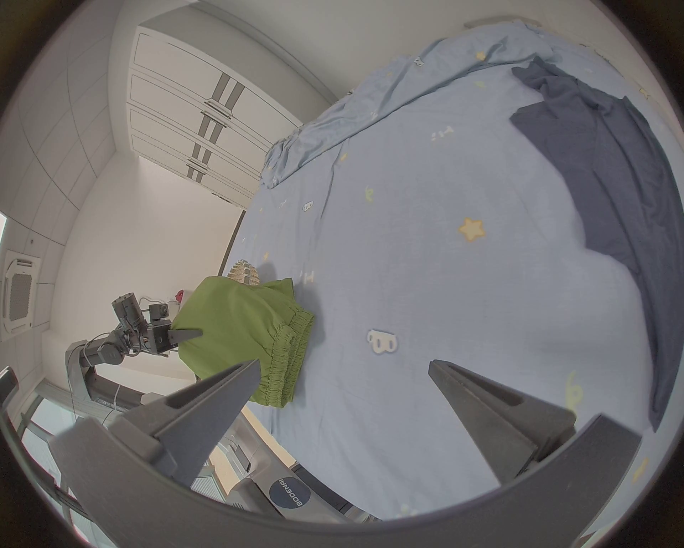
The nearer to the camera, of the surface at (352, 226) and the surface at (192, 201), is the surface at (352, 226).
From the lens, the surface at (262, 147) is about 123.9 centimeters away.
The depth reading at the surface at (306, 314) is 34.3 centimeters.
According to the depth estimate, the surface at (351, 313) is 30.1 centimeters from the camera.
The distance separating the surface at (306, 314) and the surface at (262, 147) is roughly 152.9 centimeters.
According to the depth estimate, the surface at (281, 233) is 60.2 centimeters from the camera.
